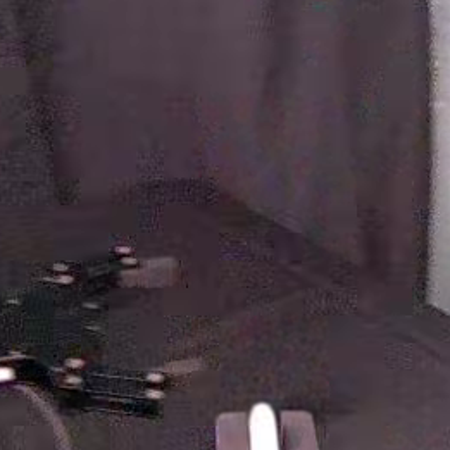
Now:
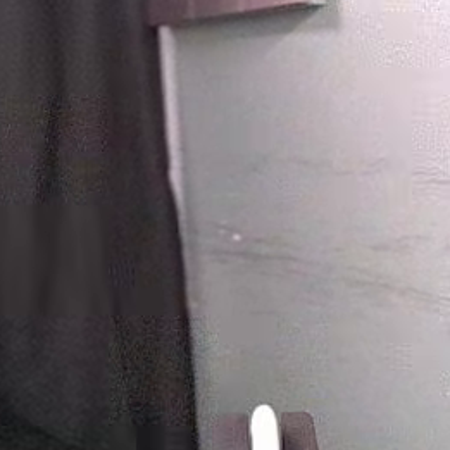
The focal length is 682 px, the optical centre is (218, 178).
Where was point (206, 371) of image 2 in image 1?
[444, 179]
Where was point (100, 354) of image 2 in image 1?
[329, 153]
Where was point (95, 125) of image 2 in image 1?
out of view
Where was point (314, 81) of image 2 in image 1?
out of view
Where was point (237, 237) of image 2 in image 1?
out of view
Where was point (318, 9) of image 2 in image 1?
out of view
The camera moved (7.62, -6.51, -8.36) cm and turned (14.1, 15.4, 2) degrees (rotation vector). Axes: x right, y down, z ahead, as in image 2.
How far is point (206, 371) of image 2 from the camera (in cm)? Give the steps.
Same point in image 1: (444, 179)
Lens distortion: small
Corrected for the turn = (444, 179) rotated by (-14.1, -15.4, -2) degrees = (259, 342)
Shift in x = 259 - 206 = 53 px
Pixels from centre = 259 - 218 = 41 px
Depth = (focal length * move right - pixels from centre * move ahead) / shift = (682 * 7.62 - 41 * (-8.36)) / 53 = (5196.84 - (-342.76)) / 53 = 5539.6 / 53 = 104.5 cm
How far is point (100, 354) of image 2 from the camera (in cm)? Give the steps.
Same point in image 1: (329, 153)
Lens distortion: small
Corrected for the turn = (329, 153) rotated by (-14.1, -15.4, -2) degrees = (146, 323)
Shift in x = 146 - 100 = 46 px
Pixels from centre = 146 - 218 = -72 px
Depth = (focal length * move right - pixels from centre * move ahead) / shift = (682 * 7.62 - (-72) * (-8.36)) / 46 = (5196.84 - 601.92) / 46 = 4594.92 / 46 = 99.9 cm
